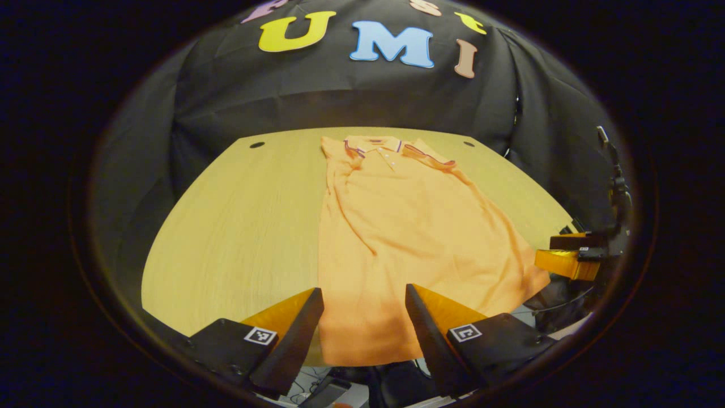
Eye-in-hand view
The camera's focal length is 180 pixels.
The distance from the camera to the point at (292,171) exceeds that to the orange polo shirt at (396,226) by 132 mm.
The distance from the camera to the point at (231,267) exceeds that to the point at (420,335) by 112 mm.
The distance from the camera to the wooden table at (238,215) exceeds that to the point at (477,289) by 88 mm.
